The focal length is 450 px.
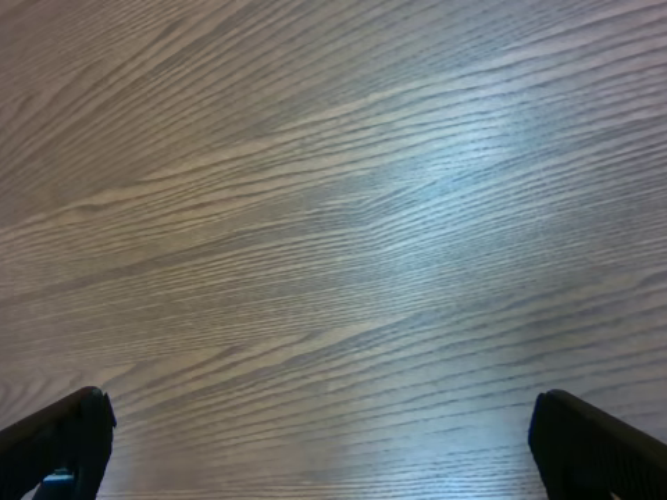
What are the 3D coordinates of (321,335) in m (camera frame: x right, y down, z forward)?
(-0.009, 0.067, 0.353)

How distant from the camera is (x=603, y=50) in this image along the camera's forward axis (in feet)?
0.93

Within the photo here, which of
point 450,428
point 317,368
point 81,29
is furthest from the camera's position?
point 81,29

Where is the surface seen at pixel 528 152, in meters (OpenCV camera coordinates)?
(0.129, -0.065, 0.299)

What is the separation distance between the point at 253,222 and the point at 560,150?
0.23 metres

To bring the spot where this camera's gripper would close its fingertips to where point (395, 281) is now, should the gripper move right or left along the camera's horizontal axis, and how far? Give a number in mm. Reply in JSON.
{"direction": "right", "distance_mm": 48}

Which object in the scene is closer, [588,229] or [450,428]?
[588,229]

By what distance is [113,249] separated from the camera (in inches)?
16.36

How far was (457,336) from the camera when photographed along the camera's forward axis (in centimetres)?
32.0

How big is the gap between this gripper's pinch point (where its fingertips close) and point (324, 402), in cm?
27.5

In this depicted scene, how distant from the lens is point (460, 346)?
1.050ft

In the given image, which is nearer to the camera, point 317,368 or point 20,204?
point 317,368

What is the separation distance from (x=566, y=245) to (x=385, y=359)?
0.482 feet

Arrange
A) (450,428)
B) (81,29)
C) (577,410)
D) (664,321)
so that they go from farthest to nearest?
(81,29), (450,428), (664,321), (577,410)

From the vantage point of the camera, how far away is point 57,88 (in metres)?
0.43

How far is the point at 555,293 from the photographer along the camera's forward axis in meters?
0.30

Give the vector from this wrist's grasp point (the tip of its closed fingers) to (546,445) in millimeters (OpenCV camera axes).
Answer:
(46, 5, -4)

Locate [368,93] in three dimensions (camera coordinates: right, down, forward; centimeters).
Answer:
(2.6, -11.5, 33.2)

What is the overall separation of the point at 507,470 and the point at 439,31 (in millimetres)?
309

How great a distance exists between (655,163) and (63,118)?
19.24 inches

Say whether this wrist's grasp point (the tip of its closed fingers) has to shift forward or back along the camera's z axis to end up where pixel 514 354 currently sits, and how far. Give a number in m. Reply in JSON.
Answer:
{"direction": "forward", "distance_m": 0.214}

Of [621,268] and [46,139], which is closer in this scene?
[621,268]

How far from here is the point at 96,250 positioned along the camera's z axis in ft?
1.38

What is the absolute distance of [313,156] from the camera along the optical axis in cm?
34.8

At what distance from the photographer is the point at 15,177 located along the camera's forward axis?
452 millimetres

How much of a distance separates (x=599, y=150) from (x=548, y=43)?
0.08m

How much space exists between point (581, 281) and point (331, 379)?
0.624 feet
